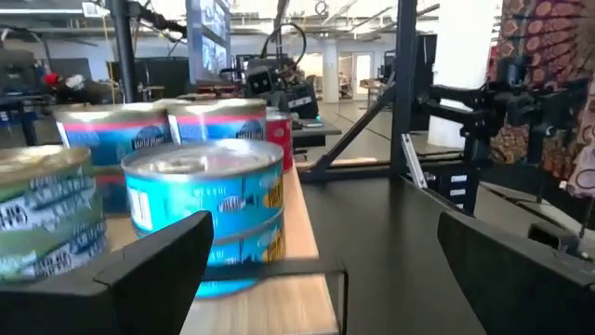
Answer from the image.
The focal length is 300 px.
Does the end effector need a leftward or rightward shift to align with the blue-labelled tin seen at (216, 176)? To grasp the blue-labelled tin seen at (216, 176), the jaws have to slide left.
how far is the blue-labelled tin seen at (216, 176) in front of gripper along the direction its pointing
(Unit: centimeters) Measured along the approach axis, the fingertips are short of the blue-labelled tin seen at (216, 176) by 3.0 centimeters.
